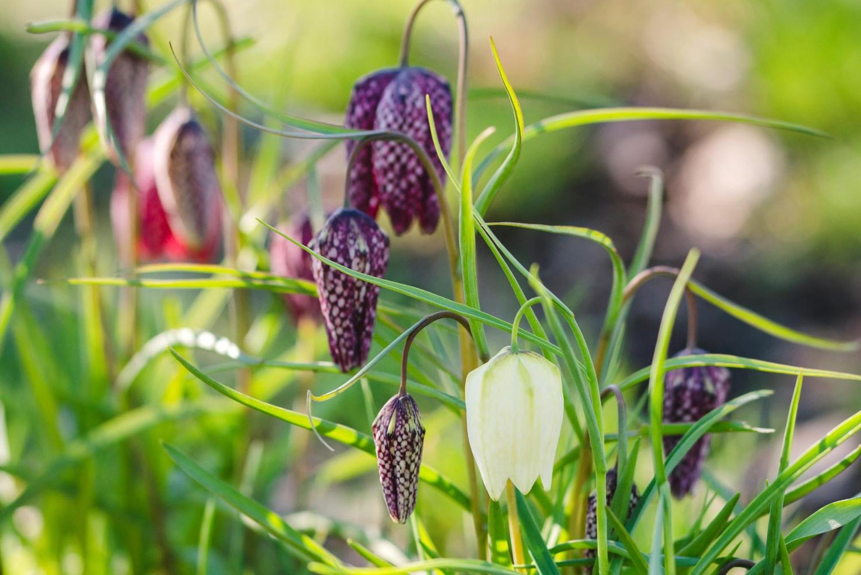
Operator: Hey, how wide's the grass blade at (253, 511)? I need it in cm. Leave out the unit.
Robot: 0.4
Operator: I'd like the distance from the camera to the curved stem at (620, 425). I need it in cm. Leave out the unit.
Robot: 30.0
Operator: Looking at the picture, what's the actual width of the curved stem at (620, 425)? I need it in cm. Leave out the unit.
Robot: 0.2
